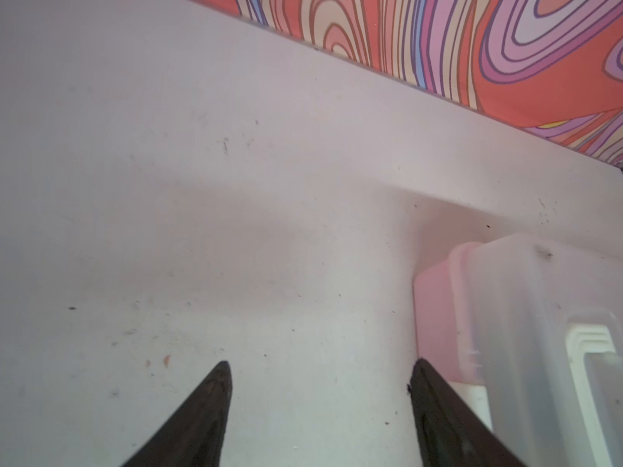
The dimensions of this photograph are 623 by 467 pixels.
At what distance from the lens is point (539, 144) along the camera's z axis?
490mm

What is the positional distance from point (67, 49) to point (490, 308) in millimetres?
462

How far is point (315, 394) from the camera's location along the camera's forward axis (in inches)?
8.98

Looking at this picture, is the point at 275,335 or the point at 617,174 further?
the point at 617,174

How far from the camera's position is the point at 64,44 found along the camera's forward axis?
279mm

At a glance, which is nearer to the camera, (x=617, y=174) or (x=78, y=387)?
(x=78, y=387)

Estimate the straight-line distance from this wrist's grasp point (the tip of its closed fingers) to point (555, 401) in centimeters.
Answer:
15.8

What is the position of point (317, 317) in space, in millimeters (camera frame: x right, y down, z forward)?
(7, 75, 252)

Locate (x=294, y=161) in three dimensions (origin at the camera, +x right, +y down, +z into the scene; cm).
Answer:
(-2.0, -8.0, 31.0)

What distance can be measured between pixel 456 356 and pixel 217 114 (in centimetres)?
33.1

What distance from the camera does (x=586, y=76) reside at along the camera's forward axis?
432 mm

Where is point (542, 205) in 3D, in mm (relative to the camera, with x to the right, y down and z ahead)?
(385, -44, 422)

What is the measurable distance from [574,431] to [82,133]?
42.7 cm

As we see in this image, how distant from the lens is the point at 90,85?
271 mm

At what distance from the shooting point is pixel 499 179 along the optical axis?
0.41 meters

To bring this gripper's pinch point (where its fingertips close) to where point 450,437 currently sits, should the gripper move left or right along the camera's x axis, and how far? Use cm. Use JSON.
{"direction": "right", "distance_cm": 3.5}

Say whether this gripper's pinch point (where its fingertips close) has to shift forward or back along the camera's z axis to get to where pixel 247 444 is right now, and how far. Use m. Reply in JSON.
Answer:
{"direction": "forward", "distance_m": 0.108}

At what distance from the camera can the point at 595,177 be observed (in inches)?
20.03

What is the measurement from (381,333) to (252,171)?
0.21 metres

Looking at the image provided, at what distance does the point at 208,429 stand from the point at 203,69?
0.36m

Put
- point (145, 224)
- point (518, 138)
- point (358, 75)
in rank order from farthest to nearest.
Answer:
1. point (518, 138)
2. point (358, 75)
3. point (145, 224)

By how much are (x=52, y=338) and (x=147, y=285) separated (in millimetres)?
65

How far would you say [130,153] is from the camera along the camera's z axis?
0.845ft

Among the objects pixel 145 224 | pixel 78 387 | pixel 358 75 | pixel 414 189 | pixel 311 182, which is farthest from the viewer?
pixel 358 75

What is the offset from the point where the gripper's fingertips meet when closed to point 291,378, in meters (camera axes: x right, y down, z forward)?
(-0.019, 0.067, 0.132)

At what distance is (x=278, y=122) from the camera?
324 mm

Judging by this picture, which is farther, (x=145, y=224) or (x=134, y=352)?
(x=145, y=224)
